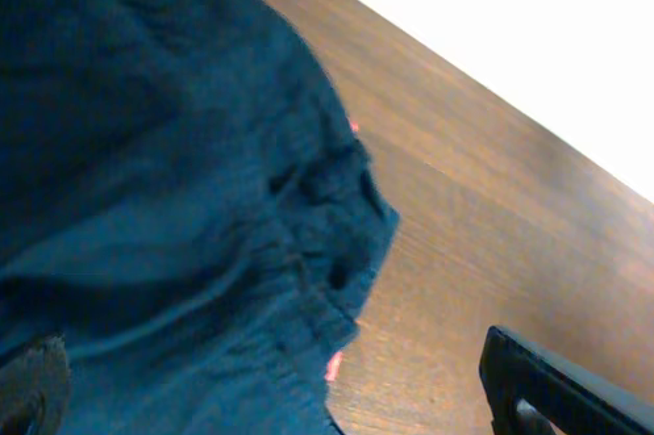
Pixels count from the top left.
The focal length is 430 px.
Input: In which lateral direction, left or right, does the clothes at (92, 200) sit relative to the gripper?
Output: left
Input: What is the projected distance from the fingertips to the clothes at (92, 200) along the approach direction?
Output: 7 centimeters
